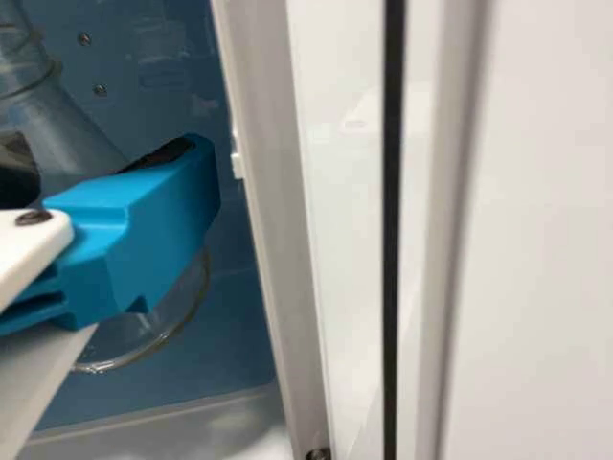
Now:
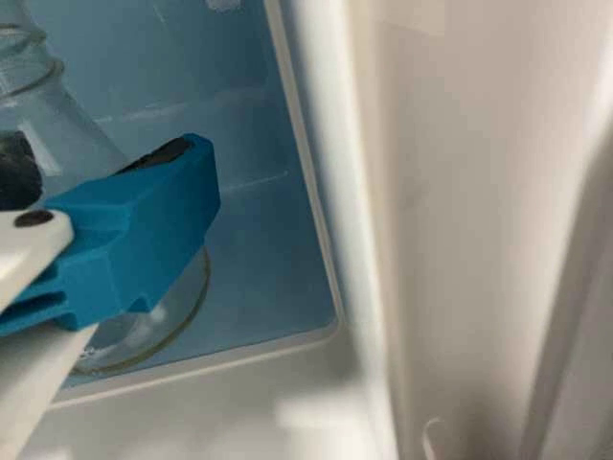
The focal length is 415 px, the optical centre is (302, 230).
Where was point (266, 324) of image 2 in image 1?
[222, 382]
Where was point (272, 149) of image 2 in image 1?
[238, 250]
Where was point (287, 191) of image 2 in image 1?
[247, 282]
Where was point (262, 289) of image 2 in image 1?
[221, 357]
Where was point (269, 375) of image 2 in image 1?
[221, 417]
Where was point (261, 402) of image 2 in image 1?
[213, 435]
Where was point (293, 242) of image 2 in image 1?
[247, 322]
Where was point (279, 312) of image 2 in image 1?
[232, 374]
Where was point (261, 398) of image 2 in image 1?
[214, 432]
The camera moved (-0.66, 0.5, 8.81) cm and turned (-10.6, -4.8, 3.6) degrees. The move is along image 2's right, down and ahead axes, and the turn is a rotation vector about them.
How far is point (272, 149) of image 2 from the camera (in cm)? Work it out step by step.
Same point in image 1: (238, 250)
Lens distortion: small
Corrected for the turn = (238, 250) rotated by (10.6, 4.8, -3.6) degrees = (272, 176)
Disparity in y = 176 - 149 = 27 px
Pixels from centre = 176 - 230 = -54 px
Depth = (focal length * move down - pixels from centre * move ahead) / disparity = (415 * 0.5 - (-54) * 8.81) / 27 = (207.5 - (-475.74)) / 27 = 683.24 / 27 = 25.3 cm
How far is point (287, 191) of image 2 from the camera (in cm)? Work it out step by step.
Same point in image 1: (247, 282)
Lens distortion: small
Corrected for the turn = (247, 282) rotated by (10.6, 4.8, -3.6) degrees = (283, 207)
Disparity in y = 207 - 191 = 16 px
Pixels from centre = 207 - 230 = -23 px
Depth = (focal length * move down - pixels from centre * move ahead) / disparity = (415 * 0.5 - (-23) * 8.81) / 16 = (207.5 - (-202.63)) / 16 = 410.13 / 16 = 25.6 cm
